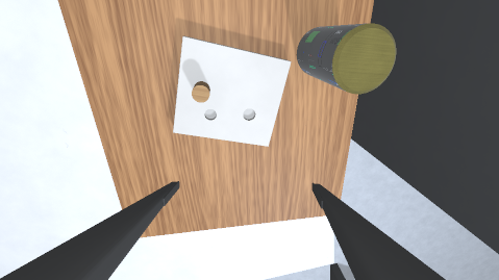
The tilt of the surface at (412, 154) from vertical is 0°.
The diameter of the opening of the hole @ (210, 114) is 0.016 m.
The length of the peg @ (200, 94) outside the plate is 0.026 m.
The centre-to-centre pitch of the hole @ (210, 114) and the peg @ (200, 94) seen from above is 0.037 m.
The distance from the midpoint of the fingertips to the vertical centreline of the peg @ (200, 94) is 0.042 m.
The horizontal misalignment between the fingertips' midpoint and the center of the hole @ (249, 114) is 0.032 m.
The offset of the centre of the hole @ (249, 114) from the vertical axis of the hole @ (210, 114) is 0.055 m.
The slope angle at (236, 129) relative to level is 0°.
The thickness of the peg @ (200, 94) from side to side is 0.022 m.
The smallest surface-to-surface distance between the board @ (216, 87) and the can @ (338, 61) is 0.013 m.
